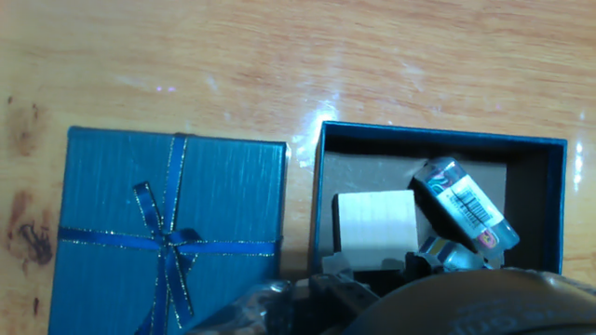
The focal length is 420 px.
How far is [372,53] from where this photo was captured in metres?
0.328

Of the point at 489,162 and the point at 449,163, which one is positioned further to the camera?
the point at 489,162

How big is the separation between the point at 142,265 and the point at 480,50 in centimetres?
29.4

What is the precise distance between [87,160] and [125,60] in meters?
0.087

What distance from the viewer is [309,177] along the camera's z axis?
322 mm

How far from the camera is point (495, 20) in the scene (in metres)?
0.329

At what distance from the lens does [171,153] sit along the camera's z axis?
288 mm

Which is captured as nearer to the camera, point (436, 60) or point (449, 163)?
point (449, 163)

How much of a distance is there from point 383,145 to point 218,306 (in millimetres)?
160

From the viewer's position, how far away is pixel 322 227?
31.9 centimetres

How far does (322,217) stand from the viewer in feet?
1.047

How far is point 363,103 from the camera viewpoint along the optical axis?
0.325m

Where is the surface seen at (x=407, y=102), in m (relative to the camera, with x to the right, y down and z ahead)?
(0.080, -0.052, 0.325)

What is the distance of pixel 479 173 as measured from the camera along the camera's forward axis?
0.320 m

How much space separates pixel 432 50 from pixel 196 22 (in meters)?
0.184

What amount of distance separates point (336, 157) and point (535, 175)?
135 mm

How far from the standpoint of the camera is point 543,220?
10.45 inches

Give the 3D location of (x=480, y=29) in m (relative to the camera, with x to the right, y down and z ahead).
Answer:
(0.137, -0.109, 0.328)

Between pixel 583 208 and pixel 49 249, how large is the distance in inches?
15.92

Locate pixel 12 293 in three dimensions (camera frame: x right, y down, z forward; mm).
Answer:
(-219, 93, 317)

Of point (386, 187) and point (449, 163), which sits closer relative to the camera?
point (449, 163)
